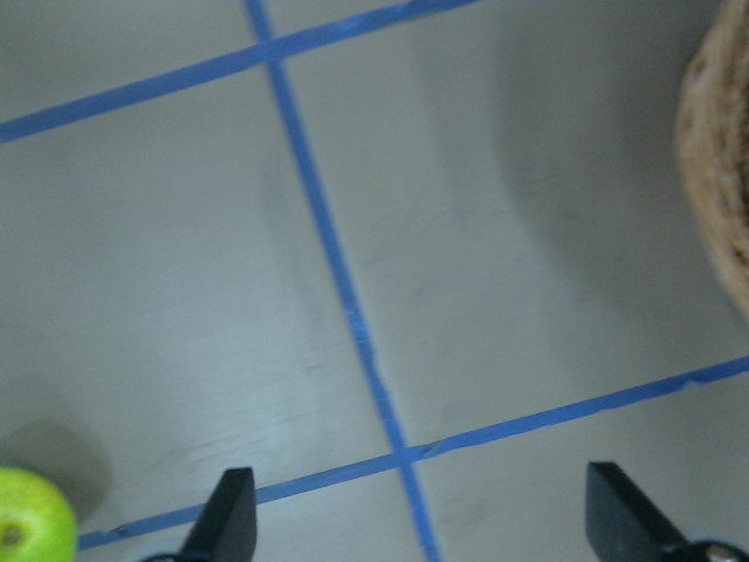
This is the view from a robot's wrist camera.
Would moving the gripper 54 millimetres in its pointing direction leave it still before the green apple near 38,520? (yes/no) yes
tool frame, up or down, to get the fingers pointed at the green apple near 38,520 Shift down.
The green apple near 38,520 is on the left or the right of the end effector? Should be left.
